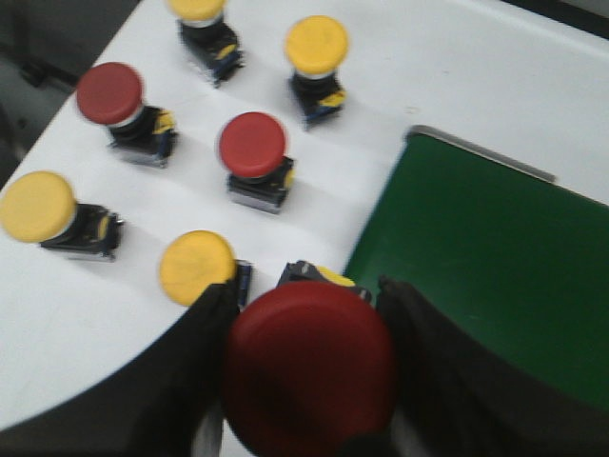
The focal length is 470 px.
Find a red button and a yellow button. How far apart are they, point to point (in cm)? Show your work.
Red button: at (108, 90), depth: about 26.2 cm
Yellow button: at (39, 204), depth: about 24.2 cm
Difference across the image: about 6.9 cm
Depth difference = 26.2 - 24.2 = 2.0 cm
Straight-line distance = sqrt(difference across the image^2 + depth difference^2) = sqrt(6.9^2 + 2.0^2) = 7.2 cm
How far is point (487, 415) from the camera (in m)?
0.066
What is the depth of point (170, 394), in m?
0.073
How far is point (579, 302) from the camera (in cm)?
22.9
